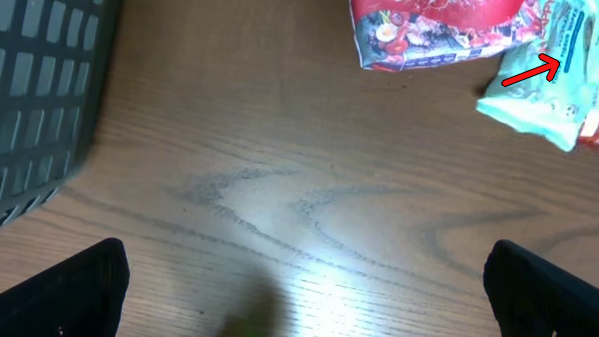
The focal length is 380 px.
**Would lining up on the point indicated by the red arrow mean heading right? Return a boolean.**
true

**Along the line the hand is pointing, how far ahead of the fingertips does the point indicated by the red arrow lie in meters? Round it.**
0.20

